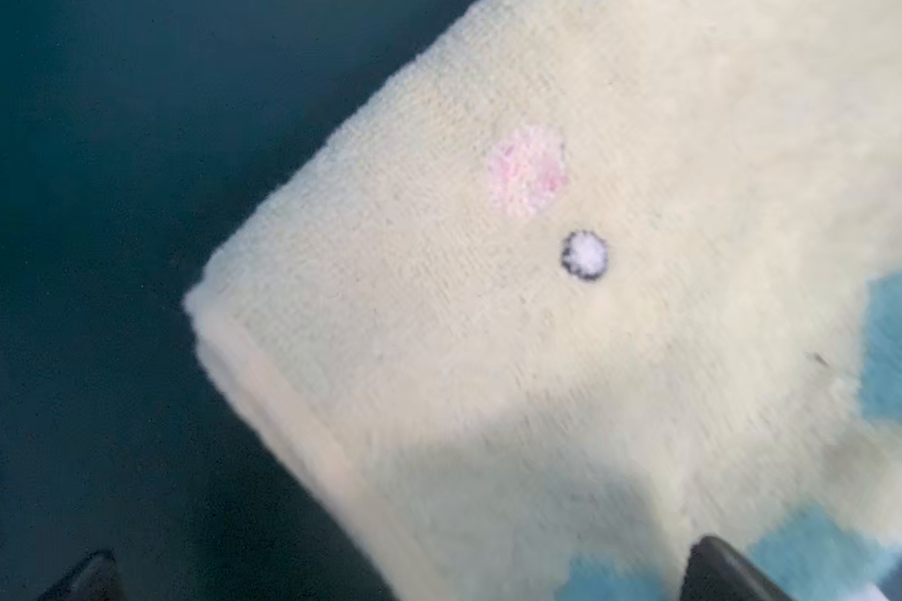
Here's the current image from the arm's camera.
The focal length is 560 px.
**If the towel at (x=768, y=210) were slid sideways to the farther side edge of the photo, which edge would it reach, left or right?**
left

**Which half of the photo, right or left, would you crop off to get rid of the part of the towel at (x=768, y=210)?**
right

